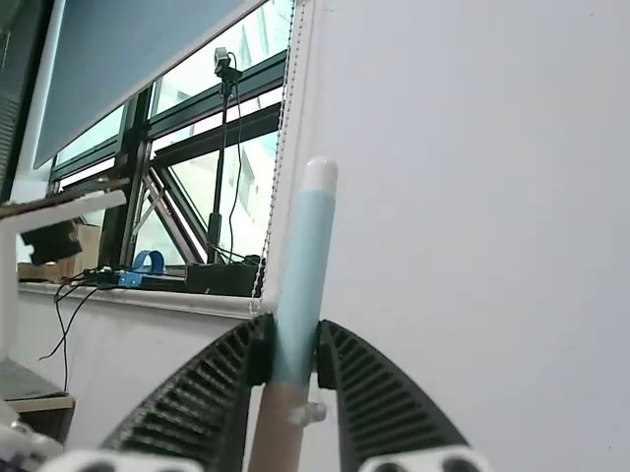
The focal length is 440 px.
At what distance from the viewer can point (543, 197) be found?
41.3 centimetres

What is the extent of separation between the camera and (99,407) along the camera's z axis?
3.067ft

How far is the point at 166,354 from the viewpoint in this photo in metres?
0.80

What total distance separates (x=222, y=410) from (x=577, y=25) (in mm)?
478

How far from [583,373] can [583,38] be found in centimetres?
30.2

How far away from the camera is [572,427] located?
37.7 centimetres

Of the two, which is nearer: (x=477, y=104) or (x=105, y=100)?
(x=477, y=104)

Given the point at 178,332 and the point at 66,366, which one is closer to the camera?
the point at 178,332

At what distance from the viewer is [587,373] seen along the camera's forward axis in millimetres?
375

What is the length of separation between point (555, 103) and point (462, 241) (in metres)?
0.16

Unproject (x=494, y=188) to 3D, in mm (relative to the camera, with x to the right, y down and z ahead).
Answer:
(171, -49, 445)

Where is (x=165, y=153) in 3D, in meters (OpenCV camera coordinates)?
(-0.387, -0.203, 1.091)

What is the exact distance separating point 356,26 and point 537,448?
0.54 m

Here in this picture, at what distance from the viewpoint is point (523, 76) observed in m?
0.44

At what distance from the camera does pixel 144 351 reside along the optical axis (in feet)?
2.79

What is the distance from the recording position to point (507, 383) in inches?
16.36

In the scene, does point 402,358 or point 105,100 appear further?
point 105,100
